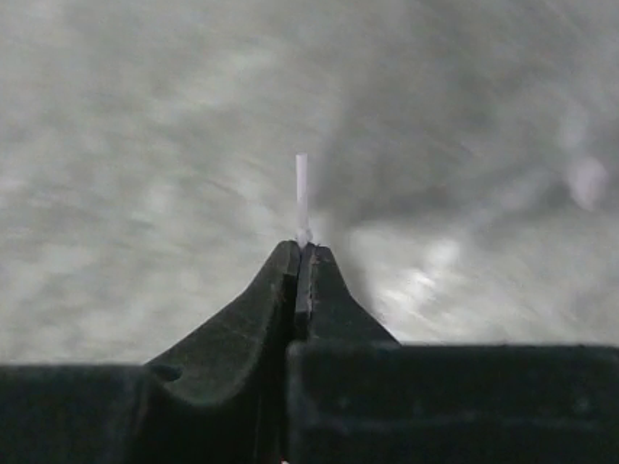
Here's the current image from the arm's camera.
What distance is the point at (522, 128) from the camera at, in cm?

The point at (522, 128) sits about 13.8 cm away.

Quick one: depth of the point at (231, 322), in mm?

About 95 mm.

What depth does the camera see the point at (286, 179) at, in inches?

Estimated at 6.3 in.

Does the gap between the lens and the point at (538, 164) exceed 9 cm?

Yes

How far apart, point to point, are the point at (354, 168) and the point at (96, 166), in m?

About 0.073 m, straight-line.

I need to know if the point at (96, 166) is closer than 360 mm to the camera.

Yes

